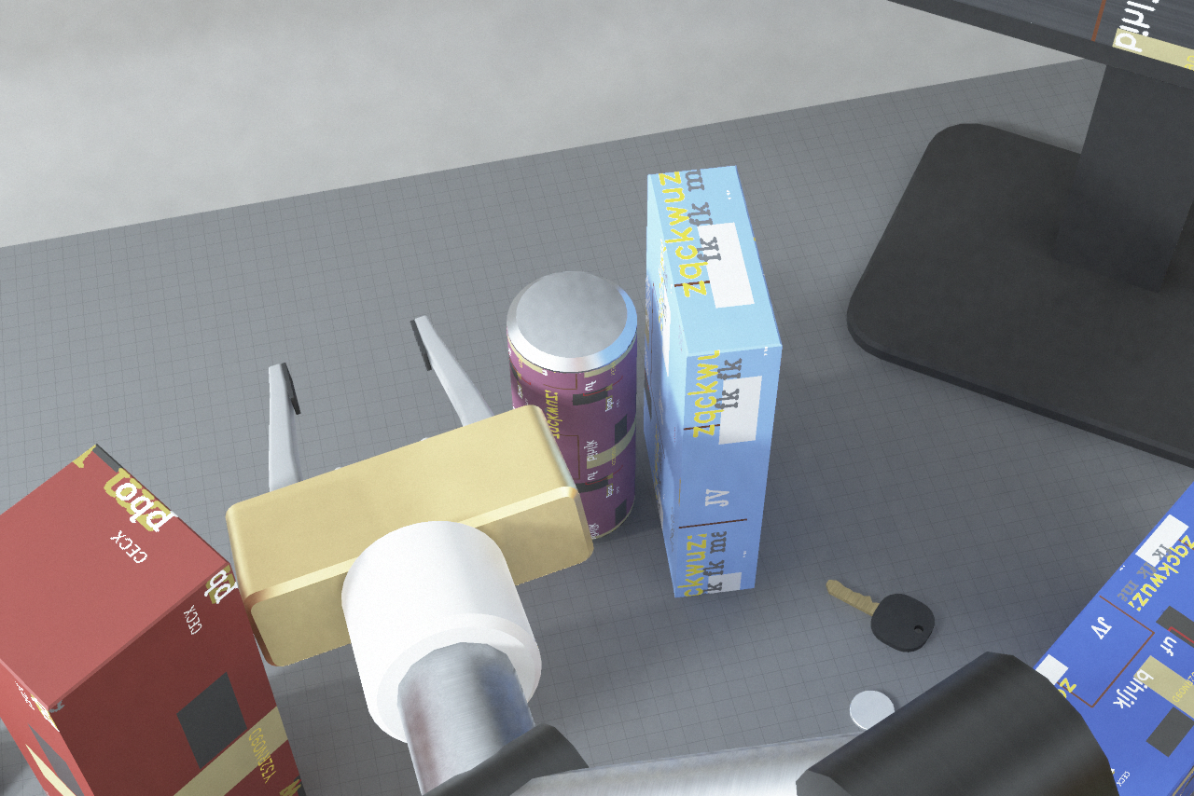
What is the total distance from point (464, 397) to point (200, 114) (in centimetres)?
37.5

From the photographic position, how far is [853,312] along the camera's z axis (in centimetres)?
88.6

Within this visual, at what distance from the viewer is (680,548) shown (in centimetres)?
76.7

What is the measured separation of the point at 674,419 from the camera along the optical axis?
0.722 meters

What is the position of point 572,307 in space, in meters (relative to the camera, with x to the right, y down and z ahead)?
(-0.010, -0.037, 0.728)

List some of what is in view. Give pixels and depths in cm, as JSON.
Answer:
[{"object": "box", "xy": [708, 377], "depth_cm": 67.4}, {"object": "coin", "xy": [869, 708], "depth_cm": 76.5}]

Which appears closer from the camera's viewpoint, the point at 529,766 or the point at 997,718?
the point at 997,718

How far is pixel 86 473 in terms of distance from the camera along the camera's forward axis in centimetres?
60.1

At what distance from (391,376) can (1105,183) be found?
0.354 metres

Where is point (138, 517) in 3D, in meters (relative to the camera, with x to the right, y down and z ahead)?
(-0.150, 0.039, 0.590)

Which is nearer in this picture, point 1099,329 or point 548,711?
point 548,711

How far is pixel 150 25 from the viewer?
0.946 metres

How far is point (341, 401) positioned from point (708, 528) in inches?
8.26

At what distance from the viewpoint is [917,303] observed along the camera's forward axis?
35.00 inches

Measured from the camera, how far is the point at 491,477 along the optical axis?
2.123 ft

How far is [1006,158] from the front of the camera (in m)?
0.948

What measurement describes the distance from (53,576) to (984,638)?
0.406m

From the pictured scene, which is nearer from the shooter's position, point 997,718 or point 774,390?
point 997,718
